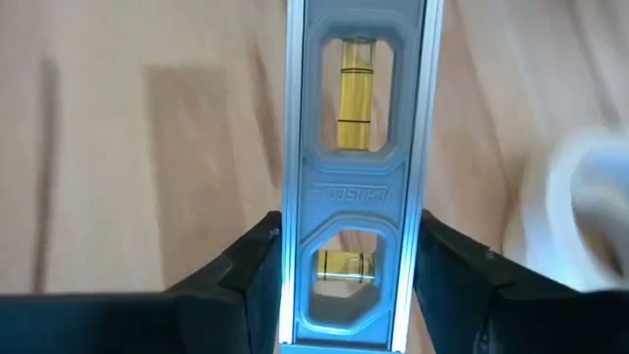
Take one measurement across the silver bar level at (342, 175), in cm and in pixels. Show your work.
Physical size: about 3.7 cm
Edge pixels: (284, 174), (423, 178)
Size in pixels = sqrt((423 - 284)^2 + (178 - 174)^2) = 139 px
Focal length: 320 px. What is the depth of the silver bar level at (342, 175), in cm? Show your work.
Depth = focal length * physical size / size in pixels = 320 * 3.7 / 139 = 8.5 cm
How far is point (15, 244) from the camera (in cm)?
14.6
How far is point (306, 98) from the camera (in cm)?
8.1
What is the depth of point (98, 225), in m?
0.15
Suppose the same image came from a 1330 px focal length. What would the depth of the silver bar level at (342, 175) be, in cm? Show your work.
Depth = focal length * physical size / size in pixels = 1330 * 3.7 / 139 = 35.4 cm
